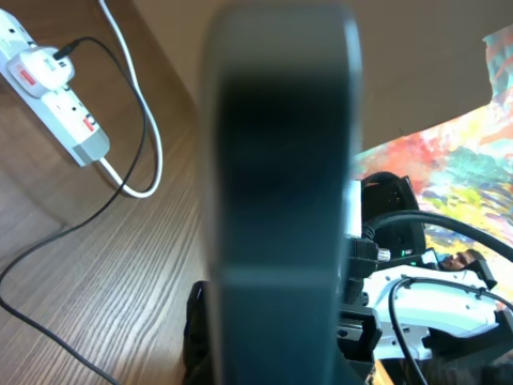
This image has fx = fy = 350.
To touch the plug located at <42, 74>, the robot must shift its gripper 27.5 cm left, 2.1 cm up and 34.5 cm forward.
